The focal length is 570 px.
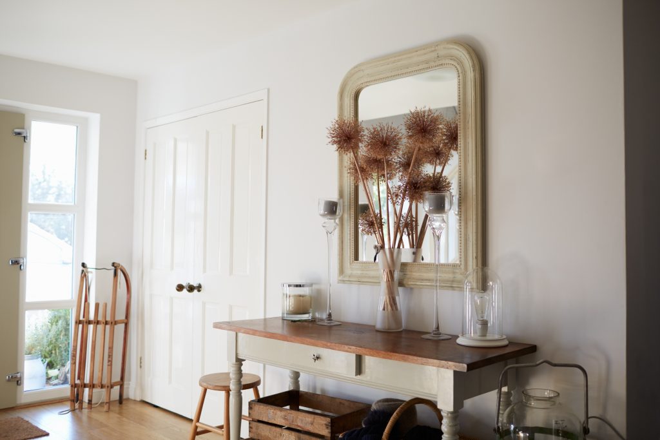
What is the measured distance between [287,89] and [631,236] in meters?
1.96

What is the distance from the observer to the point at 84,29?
343 centimetres

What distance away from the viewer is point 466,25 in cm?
247

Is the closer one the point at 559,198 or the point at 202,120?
the point at 559,198

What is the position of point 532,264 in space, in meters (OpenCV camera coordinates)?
(0.79, 0.17, 2.24)

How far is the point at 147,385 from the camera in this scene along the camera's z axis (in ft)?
13.8

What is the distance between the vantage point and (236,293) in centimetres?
352

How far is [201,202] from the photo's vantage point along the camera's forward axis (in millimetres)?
3807

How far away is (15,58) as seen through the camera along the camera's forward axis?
3.96 metres

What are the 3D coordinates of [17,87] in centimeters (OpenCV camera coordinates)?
(-217, -92, 397)

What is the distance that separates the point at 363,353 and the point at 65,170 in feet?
10.6

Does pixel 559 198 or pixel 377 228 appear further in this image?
pixel 377 228

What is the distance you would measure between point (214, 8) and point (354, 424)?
2235 millimetres

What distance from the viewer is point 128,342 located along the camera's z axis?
14.5 feet

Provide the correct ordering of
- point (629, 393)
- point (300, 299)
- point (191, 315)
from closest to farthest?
point (629, 393), point (300, 299), point (191, 315)

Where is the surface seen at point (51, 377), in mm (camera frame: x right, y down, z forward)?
(-2053, 1161, 4223)

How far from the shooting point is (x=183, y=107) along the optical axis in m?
4.01

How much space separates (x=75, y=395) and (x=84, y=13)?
2.61 meters

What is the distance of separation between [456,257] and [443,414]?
2.41ft

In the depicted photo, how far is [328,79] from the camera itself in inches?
120

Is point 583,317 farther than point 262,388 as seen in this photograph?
No

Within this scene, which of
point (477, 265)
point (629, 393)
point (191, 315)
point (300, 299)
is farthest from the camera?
point (191, 315)

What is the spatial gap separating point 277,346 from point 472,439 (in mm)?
890
